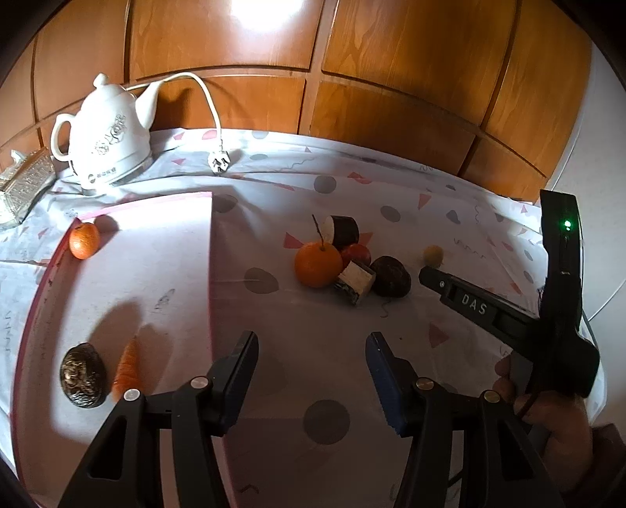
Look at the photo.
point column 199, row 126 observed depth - 37.0cm
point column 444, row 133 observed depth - 39.7cm
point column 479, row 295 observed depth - 11.4cm
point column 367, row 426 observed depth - 13.6cm
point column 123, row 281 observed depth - 17.0cm
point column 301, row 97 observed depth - 35.3cm
